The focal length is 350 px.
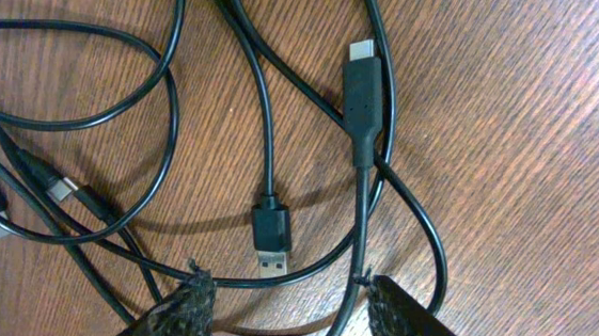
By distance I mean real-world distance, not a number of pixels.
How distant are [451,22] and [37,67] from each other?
0.524 ft

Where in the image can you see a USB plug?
(271, 238)

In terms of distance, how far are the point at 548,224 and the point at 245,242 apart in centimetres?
11.0

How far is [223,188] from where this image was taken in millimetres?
138

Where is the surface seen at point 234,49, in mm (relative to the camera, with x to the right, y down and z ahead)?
(-23, -42, 123)

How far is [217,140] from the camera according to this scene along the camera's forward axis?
0.133 meters

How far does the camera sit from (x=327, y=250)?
0.135 meters

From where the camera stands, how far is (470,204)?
0.119 meters

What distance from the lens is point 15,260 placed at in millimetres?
175

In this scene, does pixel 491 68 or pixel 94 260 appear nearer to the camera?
pixel 491 68

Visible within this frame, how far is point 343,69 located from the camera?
0.111 m

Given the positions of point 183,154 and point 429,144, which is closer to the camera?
point 429,144

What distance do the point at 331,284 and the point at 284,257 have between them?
2.4cm

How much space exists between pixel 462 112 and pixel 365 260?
2.50 inches

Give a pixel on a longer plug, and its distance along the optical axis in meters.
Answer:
[362,83], 0.109 meters

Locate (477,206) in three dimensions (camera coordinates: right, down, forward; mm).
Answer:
(61, 13, 119)

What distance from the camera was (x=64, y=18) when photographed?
13.4cm

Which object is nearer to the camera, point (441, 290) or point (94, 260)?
point (441, 290)

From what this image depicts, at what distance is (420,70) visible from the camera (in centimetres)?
11.1
